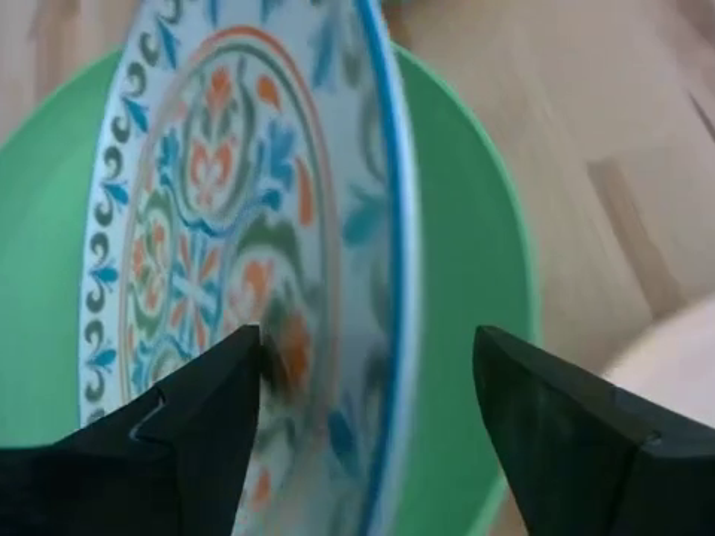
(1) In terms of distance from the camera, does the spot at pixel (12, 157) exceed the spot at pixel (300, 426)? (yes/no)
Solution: Yes.
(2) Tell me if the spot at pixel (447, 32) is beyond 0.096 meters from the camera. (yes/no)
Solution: Yes.
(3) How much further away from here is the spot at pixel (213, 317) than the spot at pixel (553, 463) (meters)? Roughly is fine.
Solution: 0.05 meters.
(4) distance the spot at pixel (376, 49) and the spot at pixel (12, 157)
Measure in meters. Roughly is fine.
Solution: 0.21 meters.
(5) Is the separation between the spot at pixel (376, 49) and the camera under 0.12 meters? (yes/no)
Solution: Yes.
